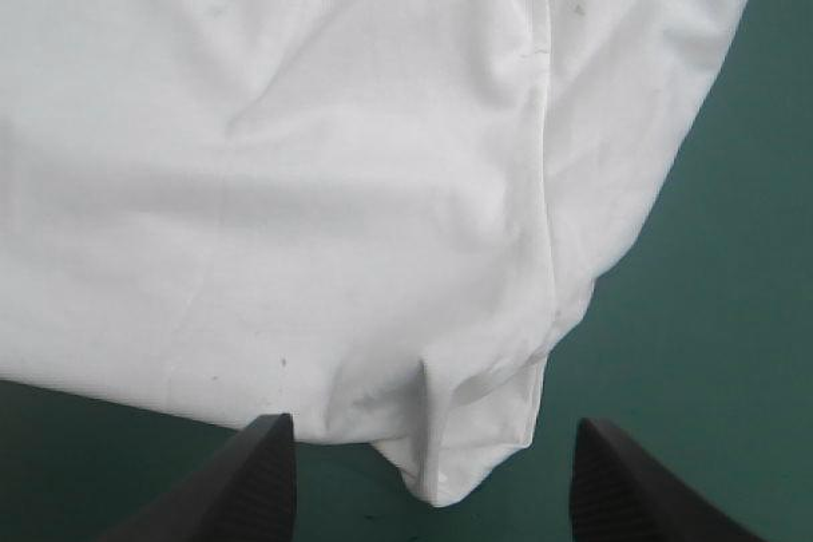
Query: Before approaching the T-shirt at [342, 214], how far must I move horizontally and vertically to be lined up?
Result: 1.4 in left, 0.3 in up.
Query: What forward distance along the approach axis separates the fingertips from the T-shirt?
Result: 6.1 in.
